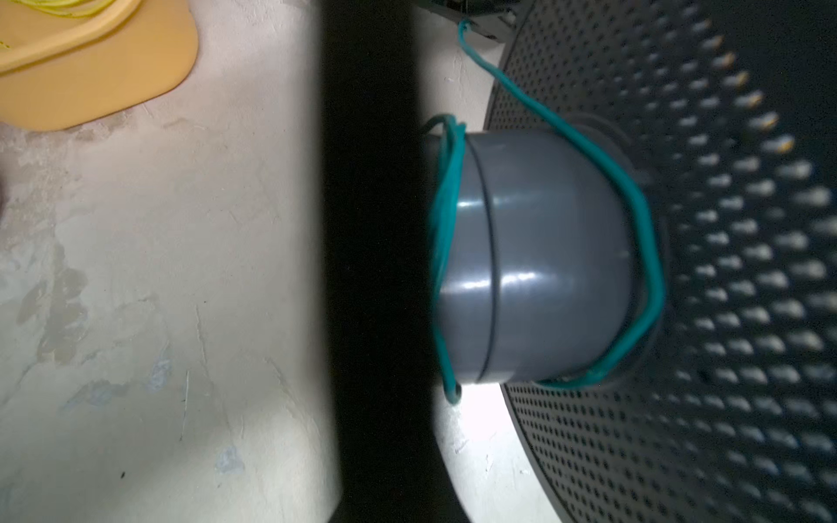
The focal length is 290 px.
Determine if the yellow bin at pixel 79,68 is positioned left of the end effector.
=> yes
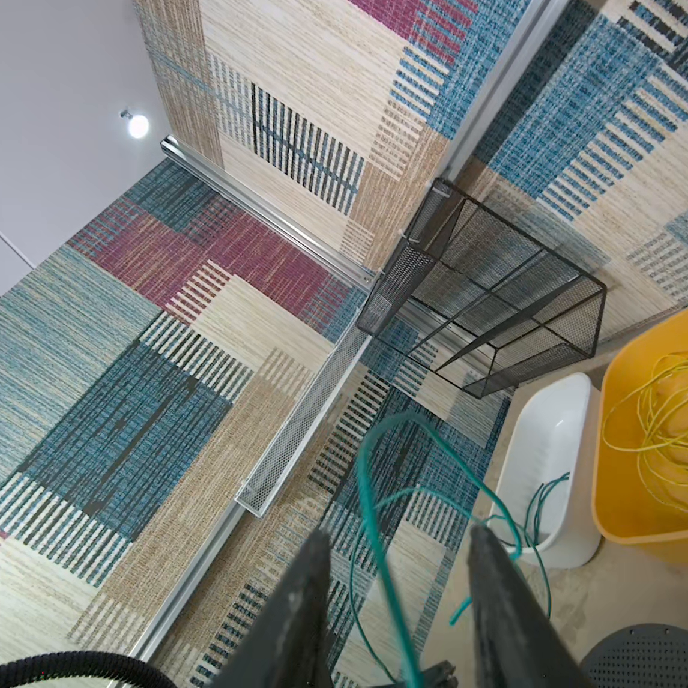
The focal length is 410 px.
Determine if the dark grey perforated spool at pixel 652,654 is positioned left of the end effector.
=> no
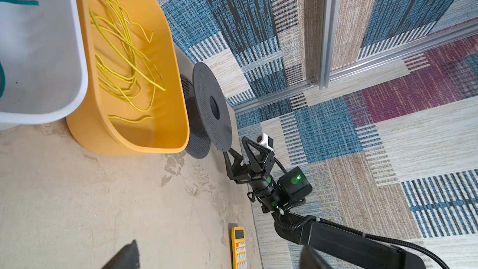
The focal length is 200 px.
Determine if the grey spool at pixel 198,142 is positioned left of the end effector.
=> yes
